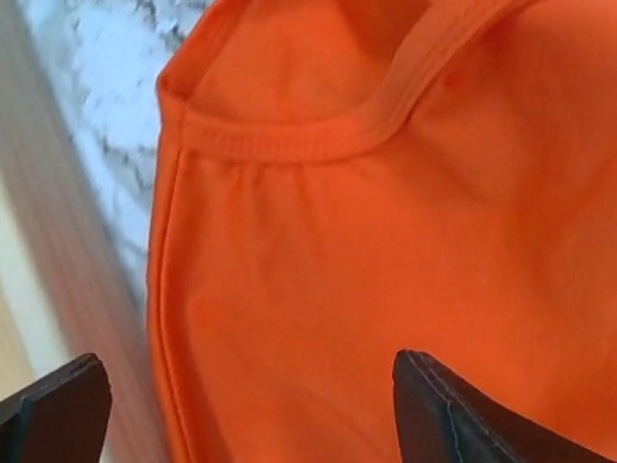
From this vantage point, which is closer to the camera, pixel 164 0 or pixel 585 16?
pixel 585 16

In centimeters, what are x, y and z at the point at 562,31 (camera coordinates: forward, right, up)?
(17.1, 6.3, 5.0)

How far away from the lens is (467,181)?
204 millimetres

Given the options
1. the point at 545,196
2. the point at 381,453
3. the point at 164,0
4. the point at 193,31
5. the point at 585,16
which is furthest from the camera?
the point at 164,0

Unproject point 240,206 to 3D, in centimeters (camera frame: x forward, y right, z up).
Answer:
(23.7, -2.4, 0.8)

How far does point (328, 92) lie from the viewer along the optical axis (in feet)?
0.765

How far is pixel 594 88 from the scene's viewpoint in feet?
0.560

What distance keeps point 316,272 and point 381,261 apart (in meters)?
0.023

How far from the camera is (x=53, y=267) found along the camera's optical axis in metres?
0.211

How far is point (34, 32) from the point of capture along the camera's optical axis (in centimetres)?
27.3

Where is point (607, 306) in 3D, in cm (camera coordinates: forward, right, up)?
(17.8, 8.0, -2.0)

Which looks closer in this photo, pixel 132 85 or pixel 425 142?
pixel 425 142

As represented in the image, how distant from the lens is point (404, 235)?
0.220m

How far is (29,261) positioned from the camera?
20.2cm

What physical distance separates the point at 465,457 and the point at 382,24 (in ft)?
0.507

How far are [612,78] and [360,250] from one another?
0.092 metres

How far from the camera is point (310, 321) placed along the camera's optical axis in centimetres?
22.8

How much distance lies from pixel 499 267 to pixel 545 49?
2.55 inches

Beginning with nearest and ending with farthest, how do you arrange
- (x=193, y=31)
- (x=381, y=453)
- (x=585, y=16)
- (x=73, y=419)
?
1. (x=73, y=419)
2. (x=585, y=16)
3. (x=381, y=453)
4. (x=193, y=31)

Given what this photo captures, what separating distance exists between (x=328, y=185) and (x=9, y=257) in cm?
10.7

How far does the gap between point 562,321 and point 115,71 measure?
0.611ft

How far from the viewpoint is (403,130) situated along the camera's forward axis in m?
0.206

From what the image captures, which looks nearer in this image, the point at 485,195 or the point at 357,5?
the point at 485,195
